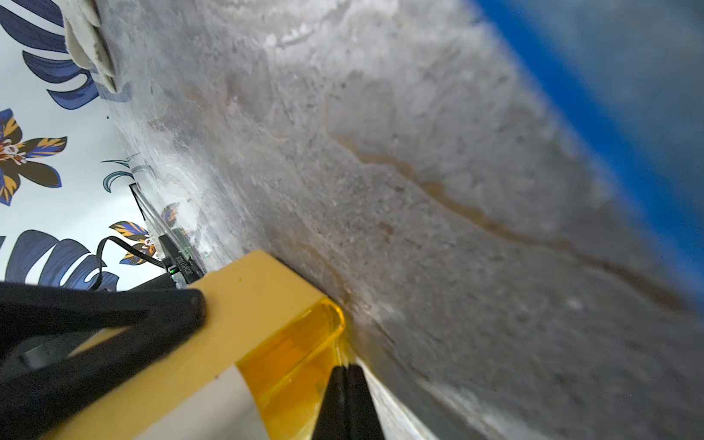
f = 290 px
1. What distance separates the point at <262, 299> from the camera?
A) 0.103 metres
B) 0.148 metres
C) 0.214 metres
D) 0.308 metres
A
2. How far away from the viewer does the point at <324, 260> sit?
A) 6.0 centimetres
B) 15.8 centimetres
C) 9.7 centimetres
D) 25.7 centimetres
C
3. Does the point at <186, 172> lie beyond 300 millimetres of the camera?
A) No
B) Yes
A
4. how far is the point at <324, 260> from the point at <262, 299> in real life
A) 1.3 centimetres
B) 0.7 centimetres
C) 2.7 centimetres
C
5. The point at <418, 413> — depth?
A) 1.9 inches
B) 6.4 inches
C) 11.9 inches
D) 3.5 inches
D
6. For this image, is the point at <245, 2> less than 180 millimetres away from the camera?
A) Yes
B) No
A
